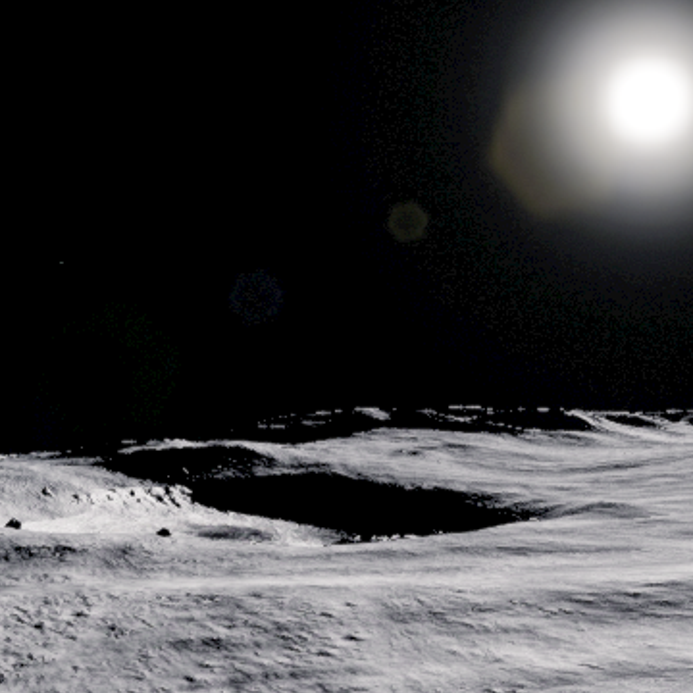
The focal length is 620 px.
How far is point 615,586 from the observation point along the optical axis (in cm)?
4788

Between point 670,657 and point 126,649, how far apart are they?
93.5ft

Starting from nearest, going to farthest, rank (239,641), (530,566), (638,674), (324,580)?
(638,674) < (239,641) < (324,580) < (530,566)

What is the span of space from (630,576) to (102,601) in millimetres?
40560

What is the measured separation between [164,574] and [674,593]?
57453 millimetres

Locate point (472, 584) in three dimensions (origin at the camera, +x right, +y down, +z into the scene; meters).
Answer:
(10.17, 18.75, 53.42)

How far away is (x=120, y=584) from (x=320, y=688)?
49870 mm

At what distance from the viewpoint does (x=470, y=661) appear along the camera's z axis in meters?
33.2

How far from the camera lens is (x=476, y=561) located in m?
77.2

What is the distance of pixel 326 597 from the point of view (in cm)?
4884

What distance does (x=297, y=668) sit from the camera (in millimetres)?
33562

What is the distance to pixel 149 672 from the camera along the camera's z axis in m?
34.1

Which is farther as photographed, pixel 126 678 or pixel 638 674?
pixel 126 678

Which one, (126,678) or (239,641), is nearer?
(126,678)

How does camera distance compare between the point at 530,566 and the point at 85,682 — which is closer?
the point at 85,682

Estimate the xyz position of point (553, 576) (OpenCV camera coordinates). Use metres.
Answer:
(17.64, 19.15, 56.34)

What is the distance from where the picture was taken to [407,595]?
48.7m

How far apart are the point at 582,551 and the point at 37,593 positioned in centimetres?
5969

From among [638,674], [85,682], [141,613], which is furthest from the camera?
[141,613]

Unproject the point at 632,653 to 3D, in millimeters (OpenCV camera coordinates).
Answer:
(13863, 14580, 32635)

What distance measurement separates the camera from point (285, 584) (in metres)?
58.7

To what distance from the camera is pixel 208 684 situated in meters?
32.0

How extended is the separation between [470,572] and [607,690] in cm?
4088
